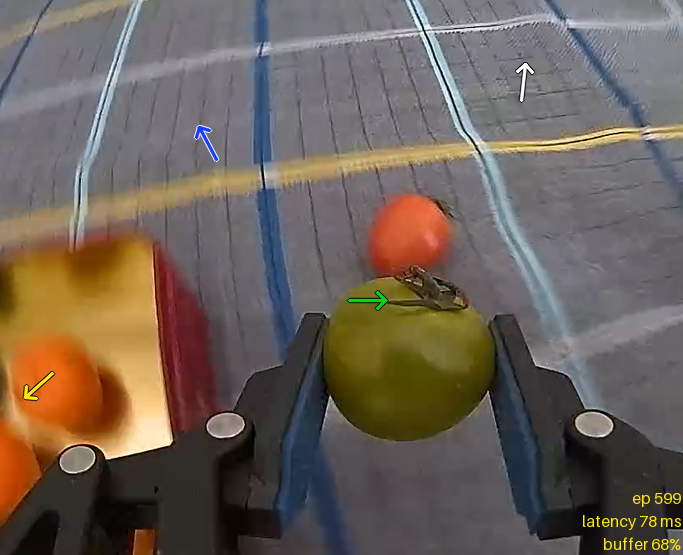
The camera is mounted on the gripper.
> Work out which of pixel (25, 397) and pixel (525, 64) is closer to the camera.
Pixel (25, 397)
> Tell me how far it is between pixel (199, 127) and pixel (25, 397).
Roughly 16.8 centimetres
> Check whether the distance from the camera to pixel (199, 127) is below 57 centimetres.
Yes
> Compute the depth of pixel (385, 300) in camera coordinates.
Roughly 11.1 centimetres
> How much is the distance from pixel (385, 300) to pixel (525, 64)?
Roughly 22.9 centimetres
